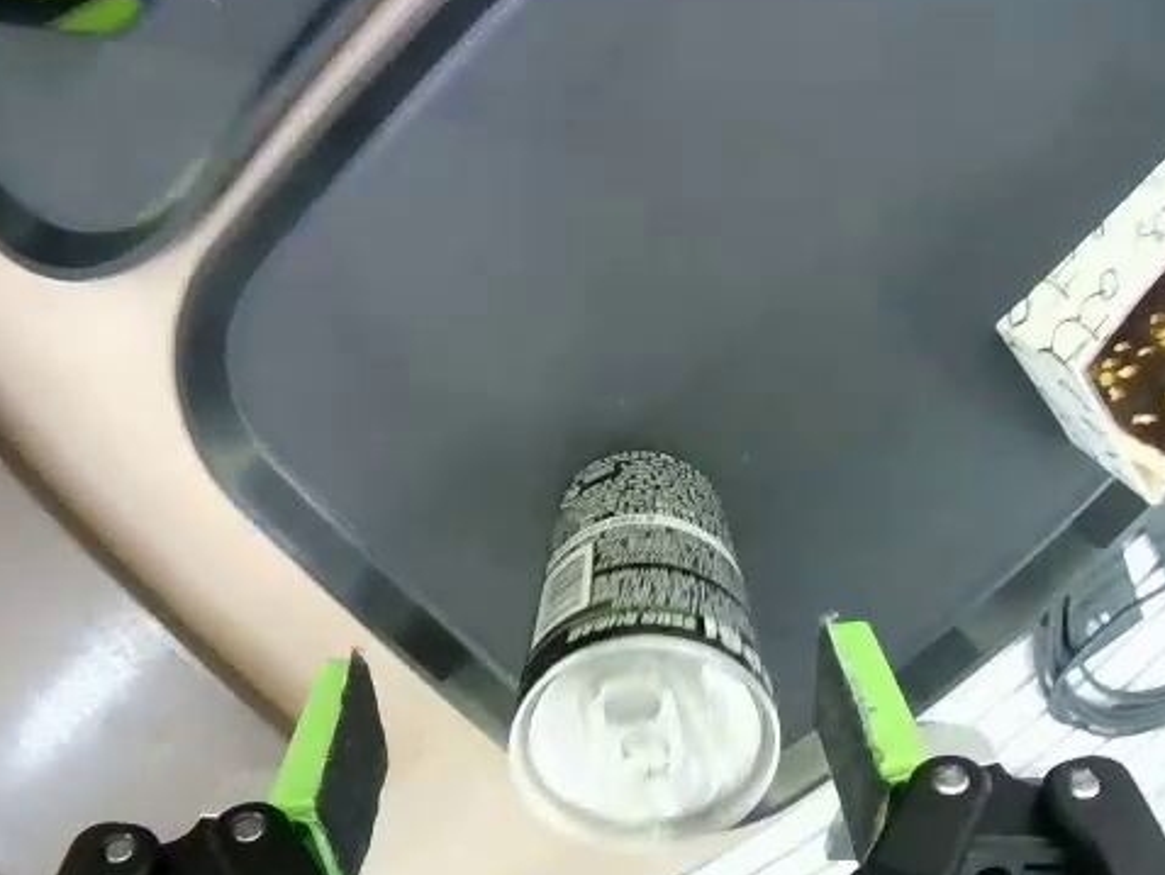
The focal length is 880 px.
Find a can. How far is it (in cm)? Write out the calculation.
Pixel: (649, 722)
Edges: (532, 647), (756, 647)
Span in pixels = 756 − 532 = 224 px
True span ≈ 4.3 cm
Distance from the camera = focal length × true span ÷ span in pixels = 880 × 4.3 ÷ 224 = 16.9 cm
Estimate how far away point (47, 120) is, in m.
0.25
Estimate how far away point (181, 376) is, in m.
0.26
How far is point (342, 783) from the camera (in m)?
0.12
